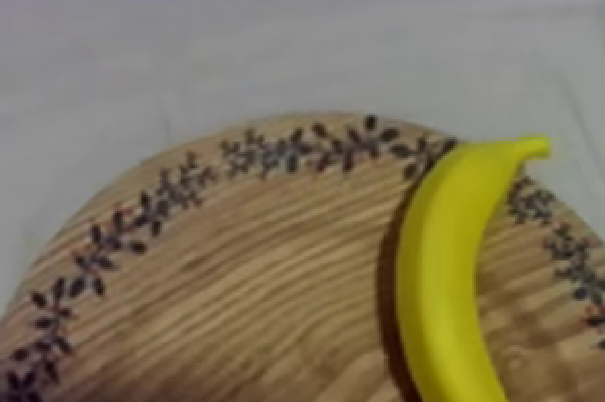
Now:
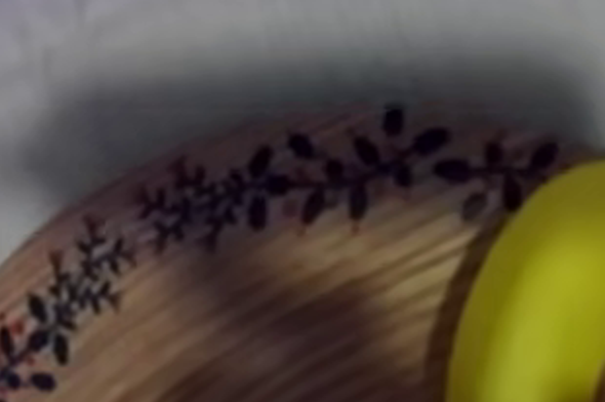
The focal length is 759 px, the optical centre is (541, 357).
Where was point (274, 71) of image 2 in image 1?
[296, 95]
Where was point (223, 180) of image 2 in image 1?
[274, 143]
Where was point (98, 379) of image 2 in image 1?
[177, 249]
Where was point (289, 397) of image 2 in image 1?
[296, 271]
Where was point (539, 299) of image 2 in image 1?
[451, 198]
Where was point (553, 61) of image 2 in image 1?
[450, 106]
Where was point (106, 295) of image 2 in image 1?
[193, 198]
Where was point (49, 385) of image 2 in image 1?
[142, 250]
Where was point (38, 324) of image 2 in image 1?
[143, 211]
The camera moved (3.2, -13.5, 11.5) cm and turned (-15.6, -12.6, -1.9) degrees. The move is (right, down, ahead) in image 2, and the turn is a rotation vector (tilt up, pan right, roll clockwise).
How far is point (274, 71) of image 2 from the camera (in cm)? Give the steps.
In image 1: (296, 95)
Lens distortion: too large to triangulate
Depth ≈ 18.5 cm
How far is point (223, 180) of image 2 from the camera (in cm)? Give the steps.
In image 1: (274, 143)
Lens distortion: too large to triangulate
Depth ≈ 17.5 cm
